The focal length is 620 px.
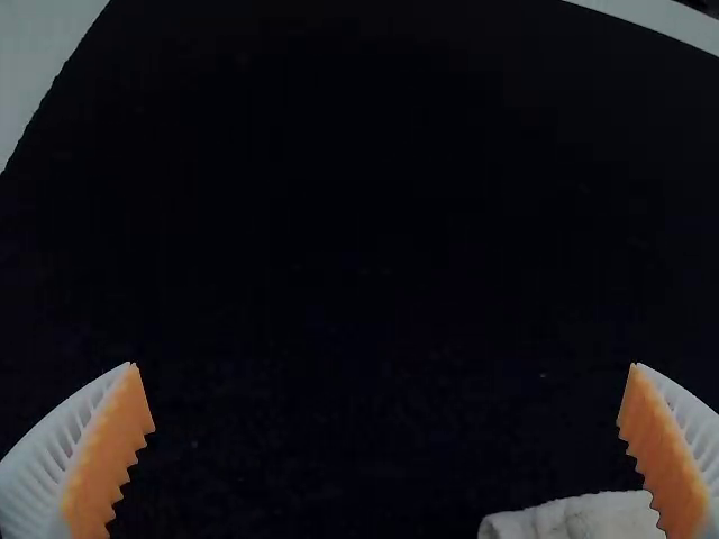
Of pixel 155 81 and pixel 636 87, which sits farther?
pixel 636 87

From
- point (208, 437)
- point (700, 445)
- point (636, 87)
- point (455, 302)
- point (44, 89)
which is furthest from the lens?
point (636, 87)

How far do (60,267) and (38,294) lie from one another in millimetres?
21

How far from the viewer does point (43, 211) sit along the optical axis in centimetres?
30.2

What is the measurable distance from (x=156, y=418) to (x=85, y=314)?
0.222 feet

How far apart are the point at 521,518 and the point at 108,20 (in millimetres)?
502

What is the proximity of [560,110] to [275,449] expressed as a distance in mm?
374

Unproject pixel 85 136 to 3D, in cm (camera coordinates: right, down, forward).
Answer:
(-20.0, -9.4, 34.9)

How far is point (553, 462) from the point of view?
276mm

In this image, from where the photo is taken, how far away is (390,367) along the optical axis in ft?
0.96

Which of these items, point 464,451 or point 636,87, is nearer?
point 464,451

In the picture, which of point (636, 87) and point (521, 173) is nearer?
point (521, 173)

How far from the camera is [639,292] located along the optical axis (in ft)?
1.20

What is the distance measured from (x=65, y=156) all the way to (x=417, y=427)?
0.27 m

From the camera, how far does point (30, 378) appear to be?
239mm

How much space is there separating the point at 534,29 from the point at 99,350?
21.27 inches

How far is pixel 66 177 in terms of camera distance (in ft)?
1.05

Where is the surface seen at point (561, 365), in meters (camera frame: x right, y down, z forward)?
(0.089, 0.045, 0.315)

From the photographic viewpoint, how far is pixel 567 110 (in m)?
0.49

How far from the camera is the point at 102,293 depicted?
0.28 metres

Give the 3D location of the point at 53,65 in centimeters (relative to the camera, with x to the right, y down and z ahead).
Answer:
(-27.4, -17.4, 39.8)

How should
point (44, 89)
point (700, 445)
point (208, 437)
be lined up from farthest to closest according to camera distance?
1. point (44, 89)
2. point (208, 437)
3. point (700, 445)

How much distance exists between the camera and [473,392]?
11.52 inches
